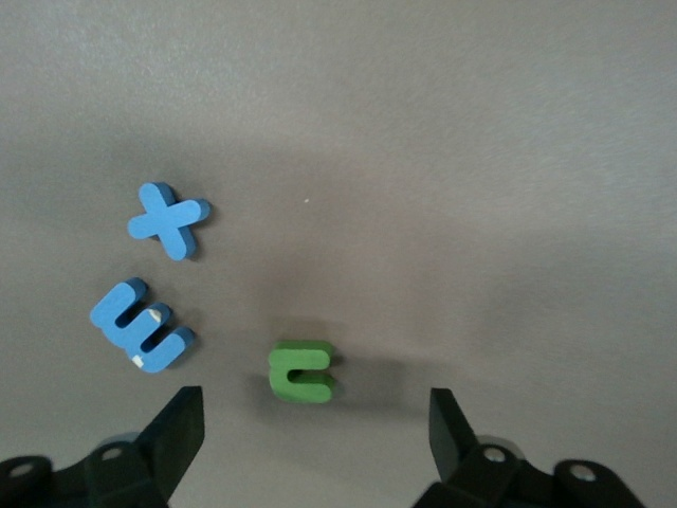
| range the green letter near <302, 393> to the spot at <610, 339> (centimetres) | 12.0 |
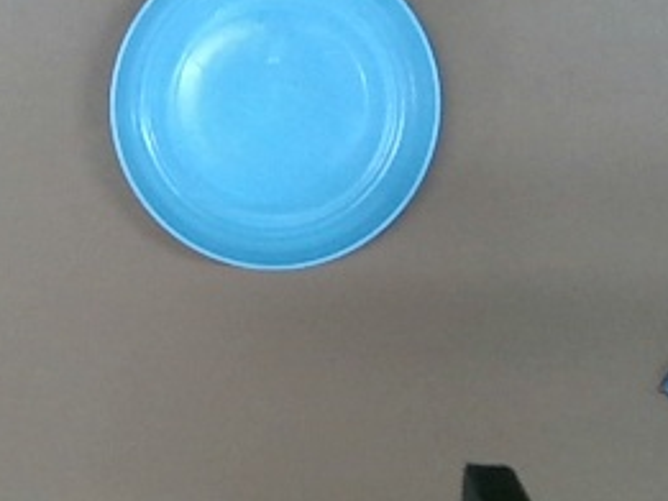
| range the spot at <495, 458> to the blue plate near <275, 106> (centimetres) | 27.5 |
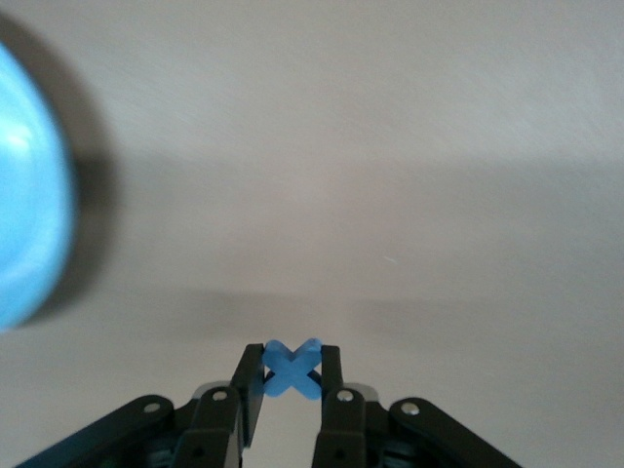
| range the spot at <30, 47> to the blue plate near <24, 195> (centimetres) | 8.2 |
